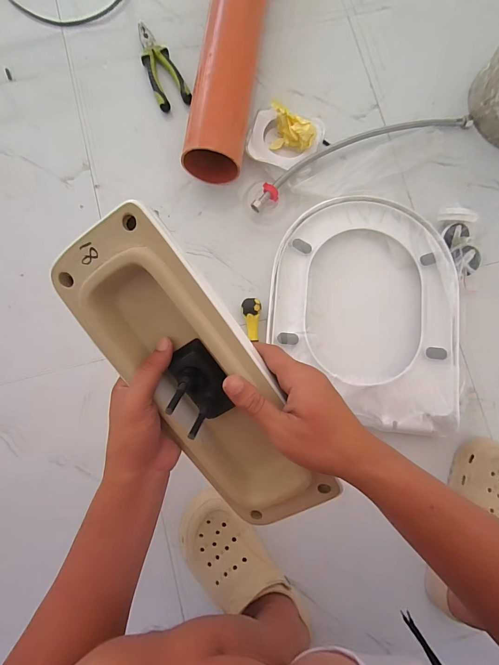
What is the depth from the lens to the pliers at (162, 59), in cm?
65.3
